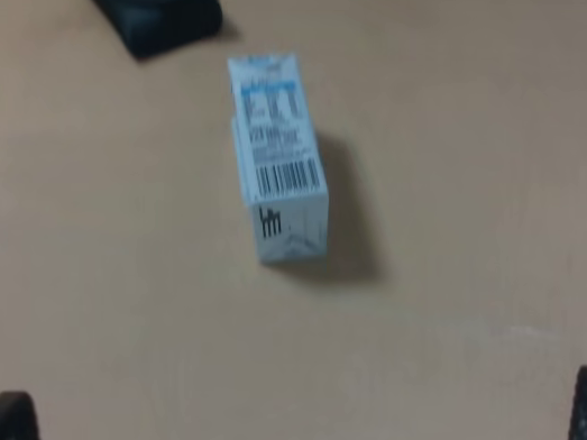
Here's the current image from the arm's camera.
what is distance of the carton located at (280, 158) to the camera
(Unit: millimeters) ~371 millimeters.
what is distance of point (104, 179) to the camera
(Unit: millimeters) ~450 millimeters.
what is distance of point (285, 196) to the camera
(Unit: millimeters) ~358 millimeters.
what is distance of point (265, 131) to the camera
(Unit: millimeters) ~381 millimeters.
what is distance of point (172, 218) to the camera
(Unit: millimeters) ~432 millimeters.
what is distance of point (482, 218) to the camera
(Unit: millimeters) ~432 millimeters.
